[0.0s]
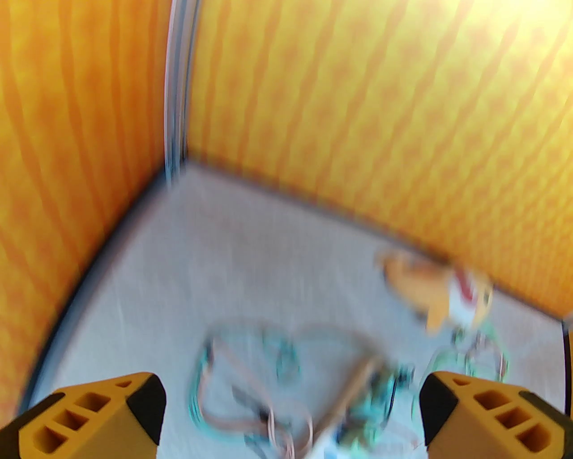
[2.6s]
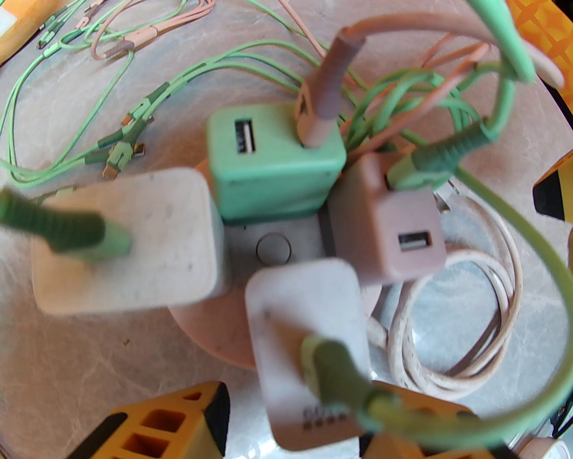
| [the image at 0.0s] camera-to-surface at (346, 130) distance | 44.7 cm |
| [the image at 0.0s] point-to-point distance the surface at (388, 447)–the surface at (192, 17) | 69.4 cm |
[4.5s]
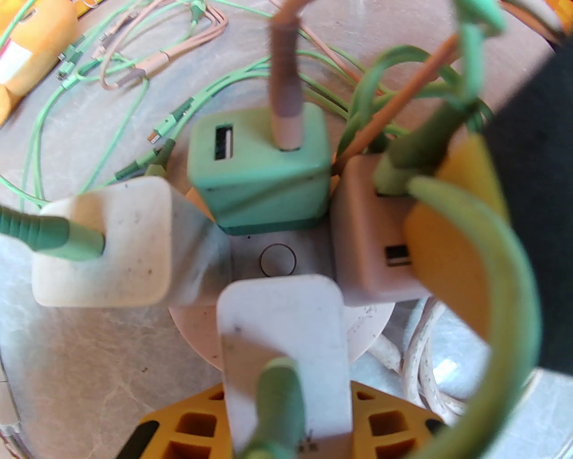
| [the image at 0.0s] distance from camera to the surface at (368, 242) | 54.1 cm |
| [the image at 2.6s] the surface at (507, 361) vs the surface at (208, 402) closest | the surface at (208, 402) |
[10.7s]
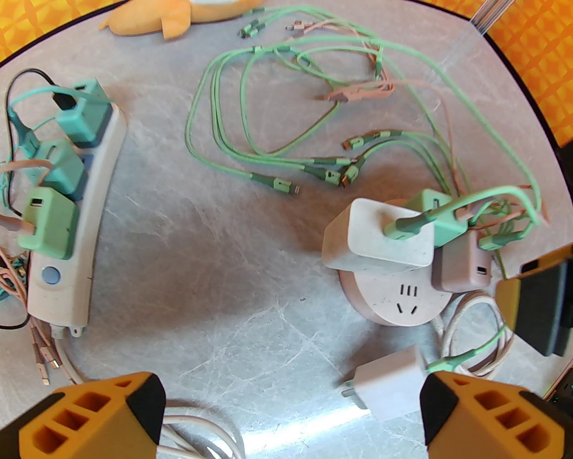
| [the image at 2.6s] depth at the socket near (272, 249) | 12.4 cm |
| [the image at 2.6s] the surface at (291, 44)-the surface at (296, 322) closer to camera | the surface at (296, 322) |
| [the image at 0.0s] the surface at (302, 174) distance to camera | 54.1 cm |
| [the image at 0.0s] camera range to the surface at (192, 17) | 33.1 cm |
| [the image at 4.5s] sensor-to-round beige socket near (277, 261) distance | 11.7 cm |
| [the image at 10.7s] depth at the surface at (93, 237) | 20.1 cm |
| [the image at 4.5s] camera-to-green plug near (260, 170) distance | 7.4 cm |
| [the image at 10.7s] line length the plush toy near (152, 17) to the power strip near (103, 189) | 19.8 cm |
